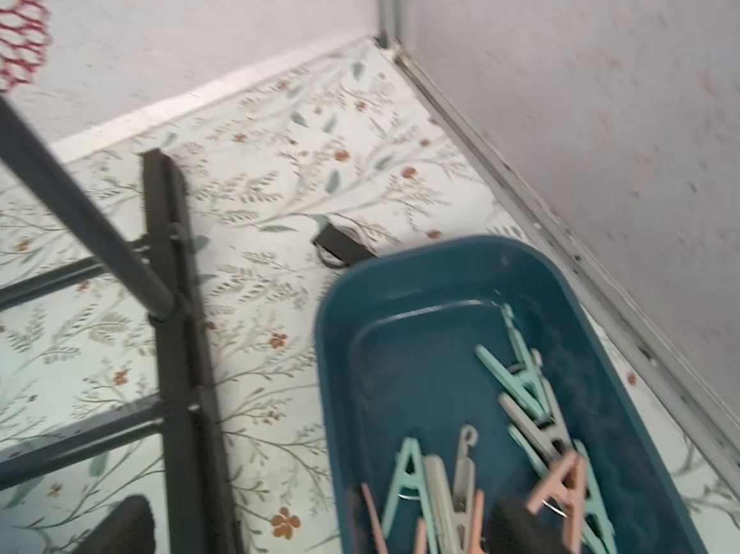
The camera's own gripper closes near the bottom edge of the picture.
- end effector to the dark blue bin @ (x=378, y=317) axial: 23.0 centimetres
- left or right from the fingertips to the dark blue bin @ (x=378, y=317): right
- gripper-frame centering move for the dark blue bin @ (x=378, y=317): right by 4.2 centimetres; down by 8.9 centimetres
